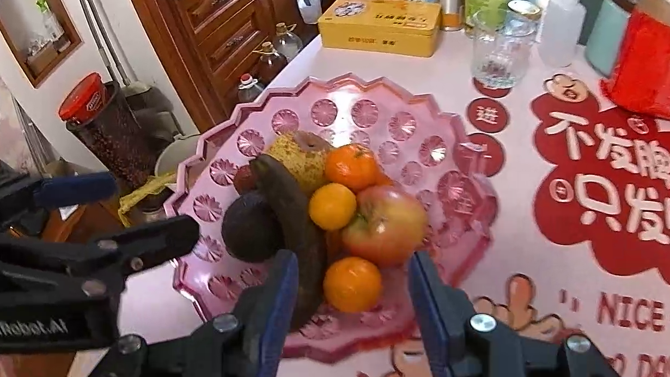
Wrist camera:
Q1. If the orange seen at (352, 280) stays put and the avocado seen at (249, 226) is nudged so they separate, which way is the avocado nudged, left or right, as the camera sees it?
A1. Left.

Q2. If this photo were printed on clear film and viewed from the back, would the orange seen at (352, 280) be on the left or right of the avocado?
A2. Left.

